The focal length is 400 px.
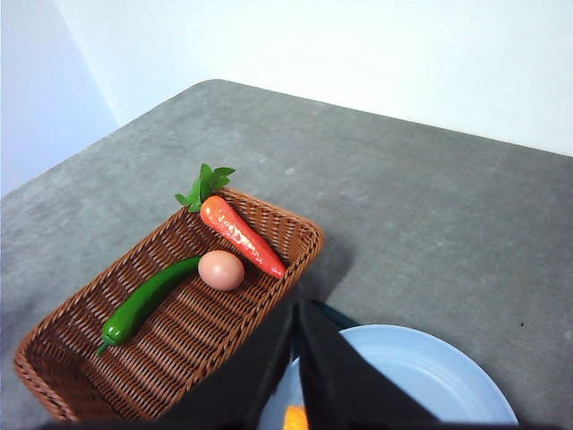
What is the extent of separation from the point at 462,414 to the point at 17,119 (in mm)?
1324

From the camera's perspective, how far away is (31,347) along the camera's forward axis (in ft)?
1.287

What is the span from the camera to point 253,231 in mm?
478

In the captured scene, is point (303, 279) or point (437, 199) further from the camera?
point (437, 199)

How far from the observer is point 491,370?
1.189ft

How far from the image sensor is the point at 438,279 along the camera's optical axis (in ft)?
1.450

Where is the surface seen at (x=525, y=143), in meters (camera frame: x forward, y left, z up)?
(0.584, -0.333, 0.101)

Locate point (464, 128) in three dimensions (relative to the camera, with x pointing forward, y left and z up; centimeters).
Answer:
(63.2, -26.6, 13.3)

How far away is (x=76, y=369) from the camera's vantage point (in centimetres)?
41.9

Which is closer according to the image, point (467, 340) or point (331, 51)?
point (467, 340)

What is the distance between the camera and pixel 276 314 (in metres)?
0.108

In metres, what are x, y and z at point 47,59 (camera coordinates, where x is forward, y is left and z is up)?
(1.172, 0.714, 0.447)

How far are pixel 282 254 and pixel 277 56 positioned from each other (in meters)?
0.474

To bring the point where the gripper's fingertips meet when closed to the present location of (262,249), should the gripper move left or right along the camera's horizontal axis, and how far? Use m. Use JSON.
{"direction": "left", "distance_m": 0.037}

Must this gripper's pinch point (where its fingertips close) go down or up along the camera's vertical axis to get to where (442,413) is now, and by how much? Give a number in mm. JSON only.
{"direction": "down", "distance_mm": 135}

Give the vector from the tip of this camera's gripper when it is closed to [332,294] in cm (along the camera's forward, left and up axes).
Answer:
(32.8, -4.3, -6.1)

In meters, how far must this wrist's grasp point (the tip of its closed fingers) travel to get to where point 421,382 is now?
0.281

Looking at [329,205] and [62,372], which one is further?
[329,205]

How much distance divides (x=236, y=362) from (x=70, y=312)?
0.410 metres

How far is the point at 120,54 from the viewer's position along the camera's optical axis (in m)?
1.157

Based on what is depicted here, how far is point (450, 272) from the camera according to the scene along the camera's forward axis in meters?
0.446

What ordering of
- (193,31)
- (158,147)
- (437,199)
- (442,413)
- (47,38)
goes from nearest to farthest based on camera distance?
(442,413)
(437,199)
(158,147)
(193,31)
(47,38)

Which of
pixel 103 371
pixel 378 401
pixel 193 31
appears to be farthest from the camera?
pixel 193 31

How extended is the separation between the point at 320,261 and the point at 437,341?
17.2 cm

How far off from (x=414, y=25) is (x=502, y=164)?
235 millimetres

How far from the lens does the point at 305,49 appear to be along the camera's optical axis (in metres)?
0.739

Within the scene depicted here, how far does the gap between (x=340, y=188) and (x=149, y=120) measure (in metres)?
0.494
